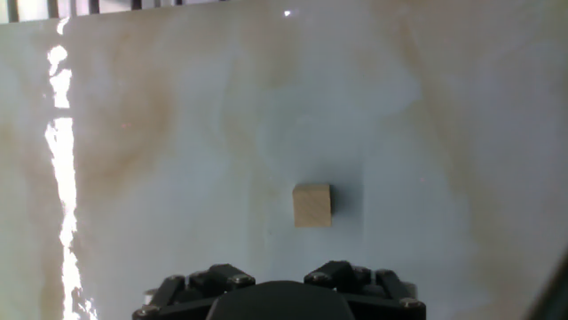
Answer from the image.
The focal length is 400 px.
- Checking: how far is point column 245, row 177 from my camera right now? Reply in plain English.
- Seen from the camera, point column 245, row 177 lies at a depth of 36.0 cm.
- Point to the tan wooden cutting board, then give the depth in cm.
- I can't see the tan wooden cutting board here.
